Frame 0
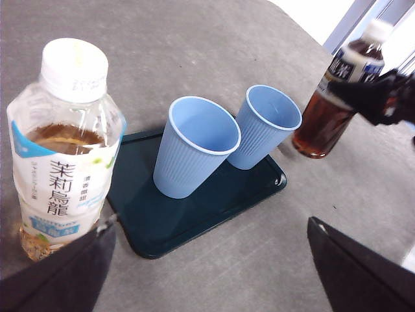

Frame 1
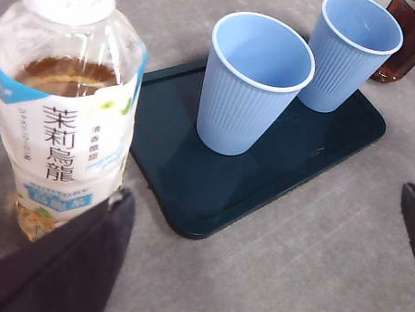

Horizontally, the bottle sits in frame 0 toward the left.
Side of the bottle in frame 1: left.
